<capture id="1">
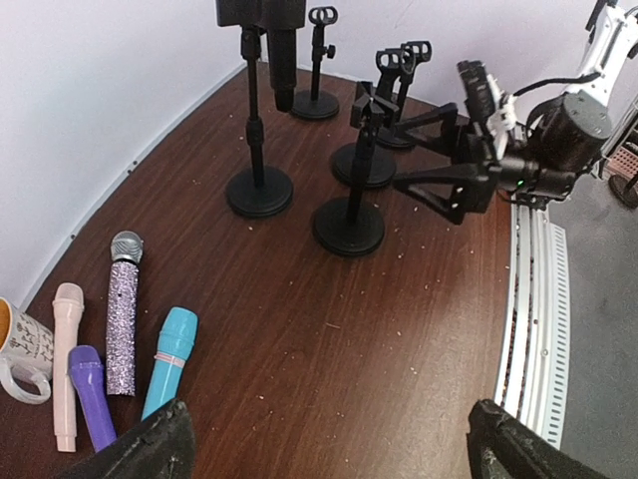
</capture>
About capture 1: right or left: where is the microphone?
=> Left
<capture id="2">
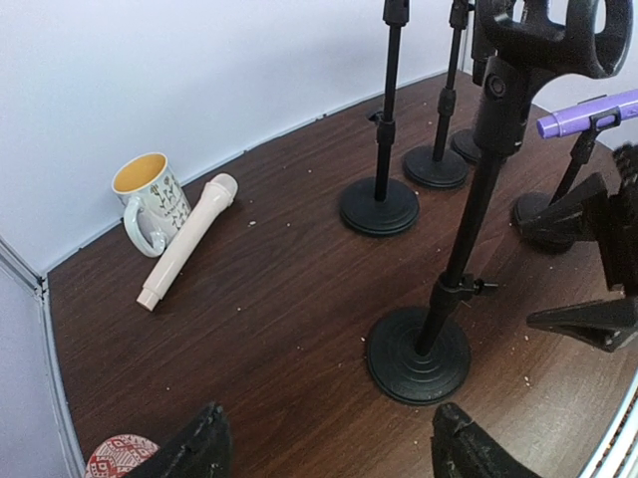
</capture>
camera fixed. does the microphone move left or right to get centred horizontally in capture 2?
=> Left
